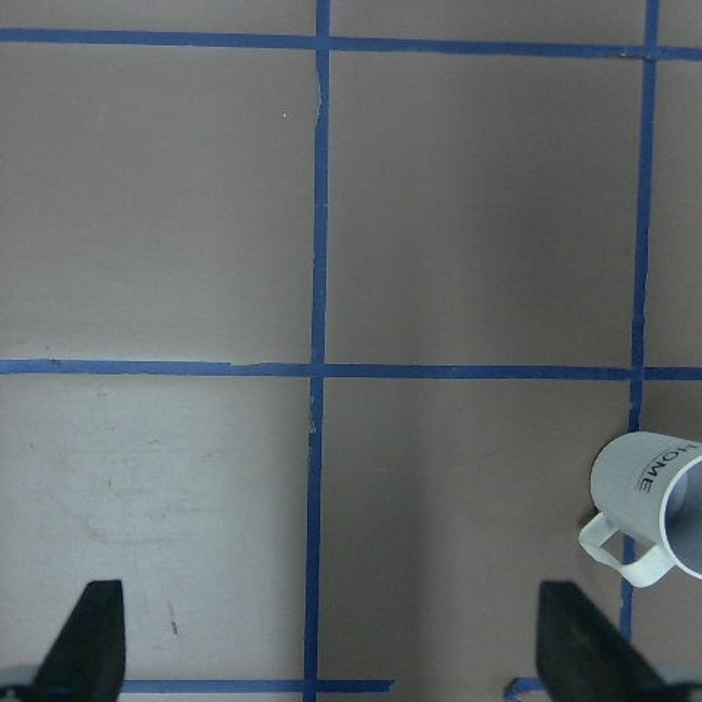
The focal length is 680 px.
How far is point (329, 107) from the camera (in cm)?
49.6
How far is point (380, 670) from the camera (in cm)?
51.3
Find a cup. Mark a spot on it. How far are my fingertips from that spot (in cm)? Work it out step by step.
Where the fingertips would meet: at (325, 596), depth ≈ 16.0 cm
Cup: at (664, 490), depth ≈ 41.7 cm
Forward = object depth − fingertip depth = 41.7 − 16.0 = 25.7 cm
Right of the fingertips ≈ 22.9 cm
Down from the fingertips ≈ 2.7 cm
Total distance = √(forward² + right² + down²) = √(25.7² + 22.9² + 2.7²) = 34.5 cm
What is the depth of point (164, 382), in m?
0.50
